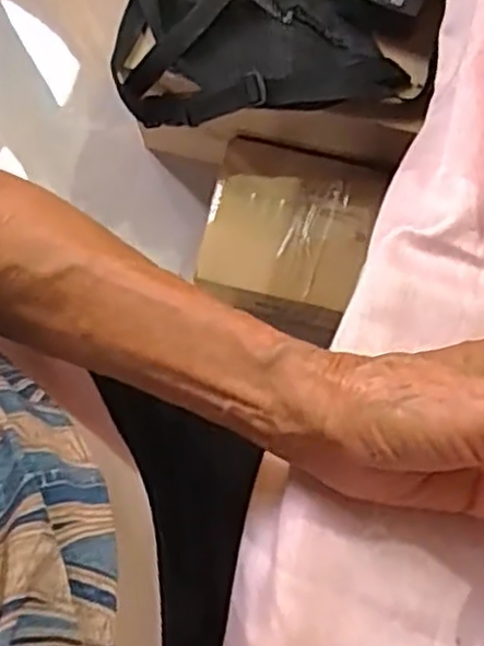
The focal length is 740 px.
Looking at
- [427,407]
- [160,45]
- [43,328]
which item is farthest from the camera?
[160,45]

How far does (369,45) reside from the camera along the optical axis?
0.716 m

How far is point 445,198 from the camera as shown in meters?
0.349

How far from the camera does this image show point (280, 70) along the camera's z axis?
70.7cm

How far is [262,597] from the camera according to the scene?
1.044 ft

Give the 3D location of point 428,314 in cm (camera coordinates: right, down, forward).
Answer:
(8.5, -0.4, 33.3)

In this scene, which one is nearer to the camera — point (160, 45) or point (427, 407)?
point (427, 407)

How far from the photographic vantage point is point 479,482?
0.296 metres

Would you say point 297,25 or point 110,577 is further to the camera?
point 297,25

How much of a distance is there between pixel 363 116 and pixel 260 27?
0.467 ft

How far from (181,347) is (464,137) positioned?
178 mm

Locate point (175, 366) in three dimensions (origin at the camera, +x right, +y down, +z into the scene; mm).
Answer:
(-27, 17, 311)

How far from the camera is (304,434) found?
284mm

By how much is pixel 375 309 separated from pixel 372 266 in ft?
0.071

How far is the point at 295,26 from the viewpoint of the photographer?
71.4 cm

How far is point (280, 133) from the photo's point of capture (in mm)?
751

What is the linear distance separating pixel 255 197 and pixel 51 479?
0.500m

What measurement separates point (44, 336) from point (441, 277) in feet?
0.602

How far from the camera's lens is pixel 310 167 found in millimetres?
767

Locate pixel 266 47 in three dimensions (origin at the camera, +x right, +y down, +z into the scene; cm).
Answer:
(2.4, -27.7, 71.7)

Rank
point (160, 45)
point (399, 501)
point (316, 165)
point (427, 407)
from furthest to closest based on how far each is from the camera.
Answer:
point (316, 165)
point (160, 45)
point (399, 501)
point (427, 407)

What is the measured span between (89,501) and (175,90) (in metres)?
0.487

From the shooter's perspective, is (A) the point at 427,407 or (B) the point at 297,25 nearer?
(A) the point at 427,407
